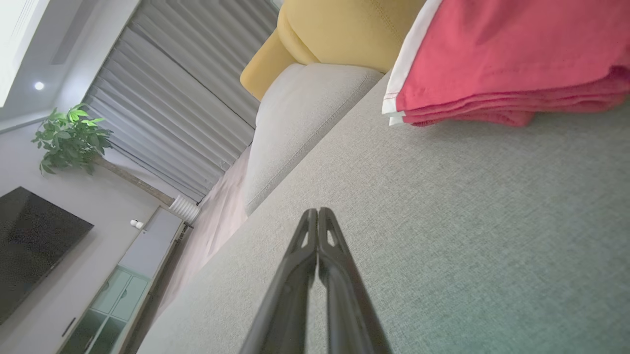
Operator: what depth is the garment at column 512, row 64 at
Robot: Approximately 5.4 in.
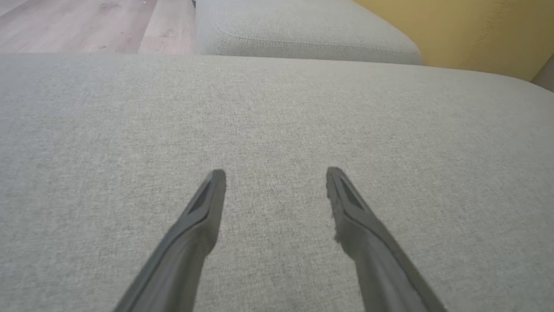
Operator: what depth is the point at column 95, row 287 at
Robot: Approximately 4.6 in.
